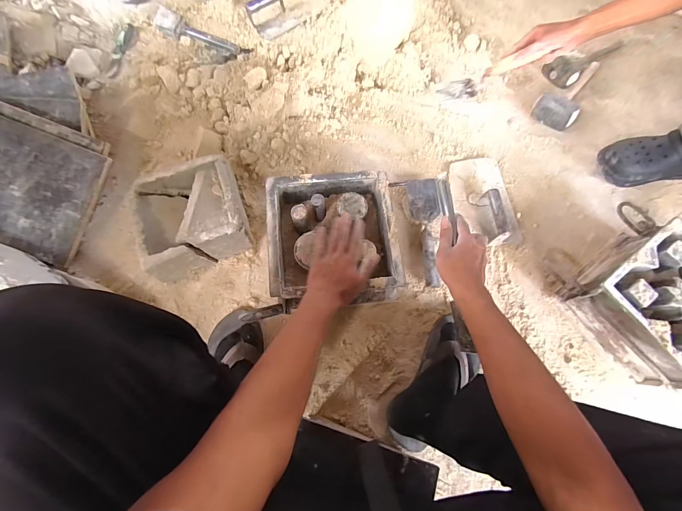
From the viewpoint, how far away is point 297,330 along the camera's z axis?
0.398m

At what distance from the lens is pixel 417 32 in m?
0.894

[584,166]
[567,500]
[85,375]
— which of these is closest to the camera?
[85,375]

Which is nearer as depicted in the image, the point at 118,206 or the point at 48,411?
the point at 48,411

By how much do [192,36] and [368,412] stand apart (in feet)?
3.343

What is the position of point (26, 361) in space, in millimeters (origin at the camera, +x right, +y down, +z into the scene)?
(-182, 62, 184)

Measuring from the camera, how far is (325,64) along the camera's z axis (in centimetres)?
80.6

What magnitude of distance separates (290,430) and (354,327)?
14.56 inches

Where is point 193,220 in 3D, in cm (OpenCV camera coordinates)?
(-28.7, -6.8, 61.6)

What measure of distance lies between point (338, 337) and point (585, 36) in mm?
800

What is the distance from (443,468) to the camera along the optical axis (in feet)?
1.922

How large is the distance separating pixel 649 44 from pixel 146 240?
1.418 metres

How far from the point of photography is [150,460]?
0.783ft

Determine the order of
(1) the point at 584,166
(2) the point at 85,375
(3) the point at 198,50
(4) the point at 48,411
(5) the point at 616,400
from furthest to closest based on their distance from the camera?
(3) the point at 198,50, (1) the point at 584,166, (5) the point at 616,400, (2) the point at 85,375, (4) the point at 48,411

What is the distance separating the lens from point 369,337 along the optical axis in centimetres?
65.2

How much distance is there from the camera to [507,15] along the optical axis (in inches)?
37.42

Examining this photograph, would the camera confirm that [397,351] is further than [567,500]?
Yes

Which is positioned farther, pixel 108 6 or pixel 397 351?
pixel 108 6

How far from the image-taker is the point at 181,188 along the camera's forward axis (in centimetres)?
67.1

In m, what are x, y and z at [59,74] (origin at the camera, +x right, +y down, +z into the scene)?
(-0.625, -0.402, 0.702)

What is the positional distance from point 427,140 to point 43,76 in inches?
34.91

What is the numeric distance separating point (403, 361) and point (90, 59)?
1082mm

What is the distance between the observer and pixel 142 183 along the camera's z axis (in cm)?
64.0
